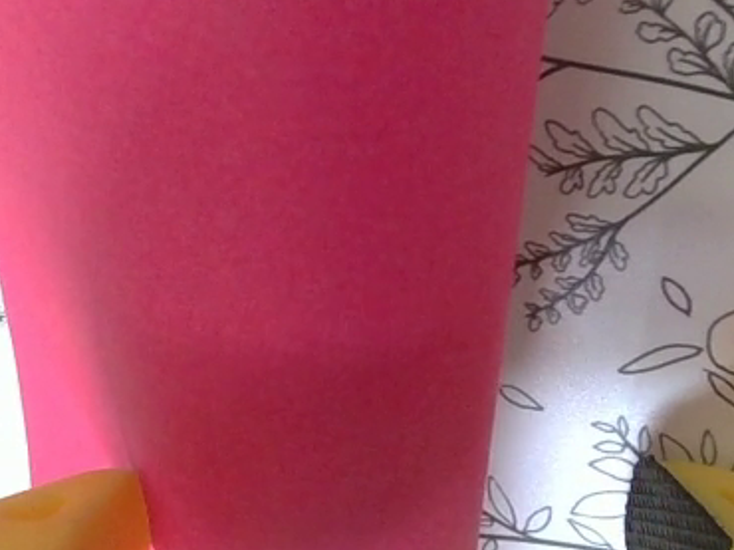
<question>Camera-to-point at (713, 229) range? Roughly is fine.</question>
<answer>0.08 m.</answer>
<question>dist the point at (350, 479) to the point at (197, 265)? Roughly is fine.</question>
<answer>0.03 m.</answer>
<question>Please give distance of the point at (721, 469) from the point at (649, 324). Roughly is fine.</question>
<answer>0.02 m.</answer>
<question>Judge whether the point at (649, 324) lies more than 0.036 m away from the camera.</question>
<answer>Yes.</answer>
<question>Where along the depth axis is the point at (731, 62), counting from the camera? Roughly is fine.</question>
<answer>0.07 m.</answer>
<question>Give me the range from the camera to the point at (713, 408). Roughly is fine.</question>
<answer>0.09 m.</answer>
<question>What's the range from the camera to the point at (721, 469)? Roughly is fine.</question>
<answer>0.09 m.</answer>
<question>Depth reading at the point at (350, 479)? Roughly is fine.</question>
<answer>0.09 m.</answer>
